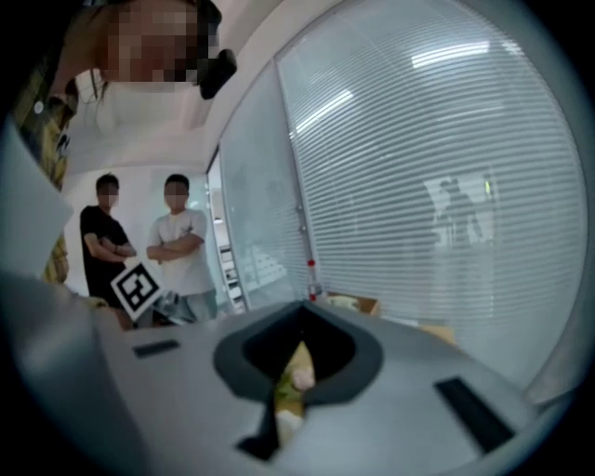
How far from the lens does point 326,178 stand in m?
0.537

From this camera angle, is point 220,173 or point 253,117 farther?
point 220,173

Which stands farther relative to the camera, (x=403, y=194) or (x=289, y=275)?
(x=289, y=275)

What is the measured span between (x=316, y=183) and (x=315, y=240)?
0.247m

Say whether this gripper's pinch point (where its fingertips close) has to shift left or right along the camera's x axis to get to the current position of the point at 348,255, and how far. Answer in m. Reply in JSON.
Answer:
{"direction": "right", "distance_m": 0.193}

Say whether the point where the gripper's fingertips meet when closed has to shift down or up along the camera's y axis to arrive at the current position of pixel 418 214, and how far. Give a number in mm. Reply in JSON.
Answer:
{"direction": "up", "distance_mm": 116}

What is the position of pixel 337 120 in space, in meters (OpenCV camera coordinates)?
(0.148, -0.457, 0.453)

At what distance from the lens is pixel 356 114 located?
397mm

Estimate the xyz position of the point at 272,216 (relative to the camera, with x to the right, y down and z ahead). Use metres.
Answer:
(-0.159, -0.118, 0.820)

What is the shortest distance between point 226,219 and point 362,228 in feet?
4.681

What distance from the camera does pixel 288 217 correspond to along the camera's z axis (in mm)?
722

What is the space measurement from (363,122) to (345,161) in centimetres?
15.8

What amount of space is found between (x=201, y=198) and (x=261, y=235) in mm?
1864

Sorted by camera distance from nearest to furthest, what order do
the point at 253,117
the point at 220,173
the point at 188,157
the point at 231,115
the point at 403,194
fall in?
the point at 403,194 → the point at 253,117 → the point at 231,115 → the point at 220,173 → the point at 188,157

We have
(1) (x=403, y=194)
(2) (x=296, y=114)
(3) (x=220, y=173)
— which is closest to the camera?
(1) (x=403, y=194)

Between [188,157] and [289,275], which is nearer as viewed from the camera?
[289,275]

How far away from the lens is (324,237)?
587mm

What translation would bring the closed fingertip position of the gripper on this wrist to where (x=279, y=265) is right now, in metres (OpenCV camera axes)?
(-0.117, 0.128, 0.742)

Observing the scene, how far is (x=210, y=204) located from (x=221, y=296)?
156.6 cm

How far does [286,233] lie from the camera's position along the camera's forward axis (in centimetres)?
75.2

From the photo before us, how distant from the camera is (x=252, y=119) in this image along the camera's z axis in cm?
86.7

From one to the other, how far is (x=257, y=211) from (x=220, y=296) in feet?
6.317

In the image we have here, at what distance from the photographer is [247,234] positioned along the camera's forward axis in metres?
1.103

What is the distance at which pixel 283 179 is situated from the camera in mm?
710

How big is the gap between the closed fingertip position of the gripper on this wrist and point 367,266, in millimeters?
443

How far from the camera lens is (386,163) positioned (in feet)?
1.222

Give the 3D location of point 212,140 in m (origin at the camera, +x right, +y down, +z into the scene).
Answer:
(-1.247, -1.364, 1.594)
